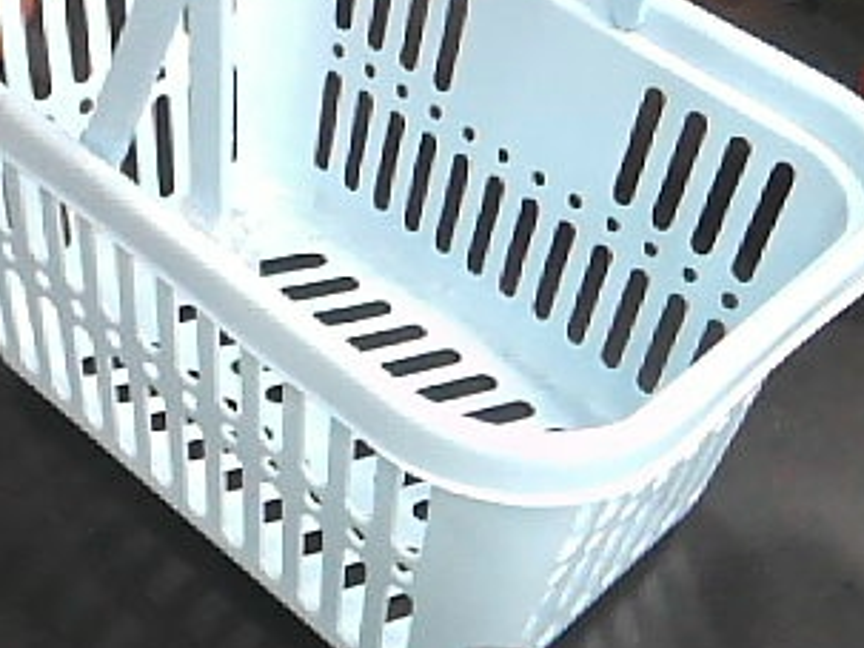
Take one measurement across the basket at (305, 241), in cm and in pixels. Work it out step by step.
Actual span ≈ 24.2 cm
Edge pixels: (37, 386), (717, 19)
Span in the image = √((717 - 37)² + (386 - 19)²) = 773 px
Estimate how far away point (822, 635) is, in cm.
47.1
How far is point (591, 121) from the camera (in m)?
0.465
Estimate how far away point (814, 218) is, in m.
0.414
